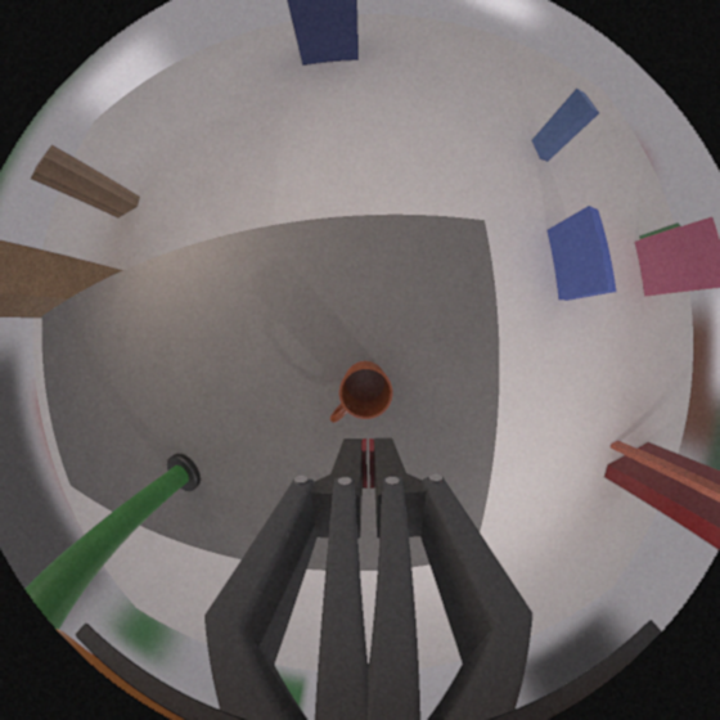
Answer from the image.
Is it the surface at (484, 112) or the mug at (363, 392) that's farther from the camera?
the surface at (484, 112)
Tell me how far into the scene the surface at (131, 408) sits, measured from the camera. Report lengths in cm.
42.7 cm
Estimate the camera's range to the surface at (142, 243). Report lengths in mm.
1191 mm
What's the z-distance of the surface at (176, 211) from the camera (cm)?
117.5 cm
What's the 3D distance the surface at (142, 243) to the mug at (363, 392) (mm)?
1962 mm
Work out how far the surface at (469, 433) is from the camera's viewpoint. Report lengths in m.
0.418 m
